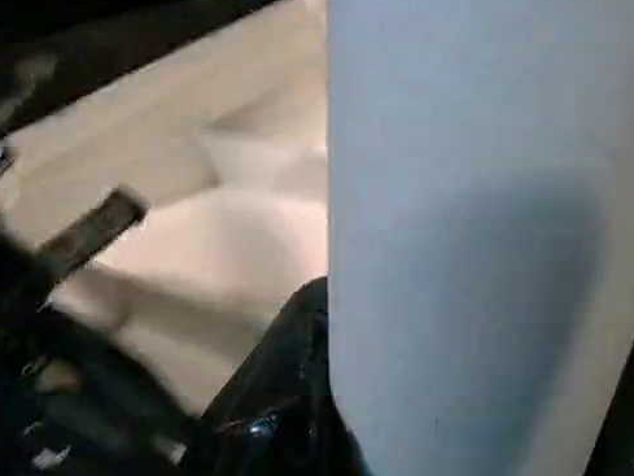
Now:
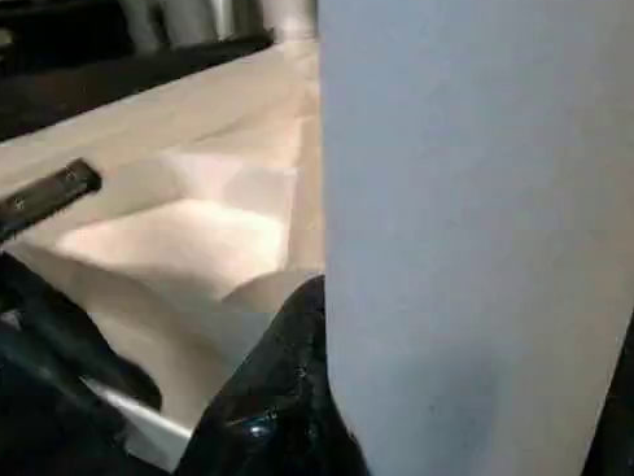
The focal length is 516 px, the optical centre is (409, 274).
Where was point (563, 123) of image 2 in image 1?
out of view
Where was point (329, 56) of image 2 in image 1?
moved
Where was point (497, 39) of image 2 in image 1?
out of view
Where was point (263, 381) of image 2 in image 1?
on the gripper
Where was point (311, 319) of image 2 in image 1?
on the gripper
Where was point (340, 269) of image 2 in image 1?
moved
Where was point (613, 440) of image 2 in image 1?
on the gripper
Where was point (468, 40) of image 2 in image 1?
out of view
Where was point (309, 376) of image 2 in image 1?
on the gripper
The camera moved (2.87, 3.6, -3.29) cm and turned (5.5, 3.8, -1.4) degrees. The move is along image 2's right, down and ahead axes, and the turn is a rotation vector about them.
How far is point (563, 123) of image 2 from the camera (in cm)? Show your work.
Same point in image 1: out of view, so can't triangulate
Estimated depth ≈ 4.7 cm
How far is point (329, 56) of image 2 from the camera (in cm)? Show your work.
Same point in image 1: it moved, so can't triangulate
Estimated depth ≈ 5.4 cm
